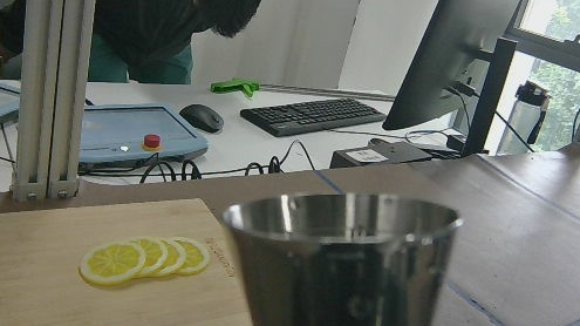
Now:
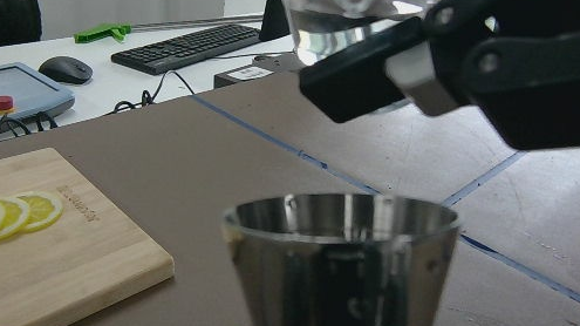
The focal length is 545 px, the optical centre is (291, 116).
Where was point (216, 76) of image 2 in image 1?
[335, 153]
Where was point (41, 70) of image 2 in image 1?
[182, 114]
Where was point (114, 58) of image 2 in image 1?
[243, 113]
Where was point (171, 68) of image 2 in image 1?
[292, 133]
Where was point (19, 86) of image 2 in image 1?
[164, 126]
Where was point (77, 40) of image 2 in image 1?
[213, 90]
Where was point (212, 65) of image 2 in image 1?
[330, 137]
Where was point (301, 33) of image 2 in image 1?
moved
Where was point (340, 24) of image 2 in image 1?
moved
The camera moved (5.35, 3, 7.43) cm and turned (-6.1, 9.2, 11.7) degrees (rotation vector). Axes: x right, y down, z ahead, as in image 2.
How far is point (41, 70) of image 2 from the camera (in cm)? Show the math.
Same point in image 1: (182, 114)
Lens distortion: small
Corrected for the turn = (182, 114) rotated by (6.1, -9.2, -11.7) degrees = (83, 87)
Parallax in x = 83 - 41 = 42 px
Pixels from centre = 83 - 291 = -208 px
Depth = (focal length × move right - pixels from centre × move ahead) / parallax = (545 × 5.35 - (-208) × 7.43) / 42 = (2915.75 - (-1545.44)) / 42 = 4461.19 / 42 = 106.2 cm
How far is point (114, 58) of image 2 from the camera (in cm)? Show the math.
Same point in image 1: (243, 113)
Lens distortion: small
Corrected for the turn = (243, 113) rotated by (6.1, -9.2, -11.7) degrees = (147, 73)
Parallax in x = 147 - 114 = 33 px
Pixels from centre = 147 - 291 = -144 px
Depth = (focal length × move right - pixels from centre × move ahead) / parallax = (545 × 5.35 - (-144) × 7.43) / 33 = (2915.75 - (-1069.92)) / 33 = 3985.67 / 33 = 120.8 cm
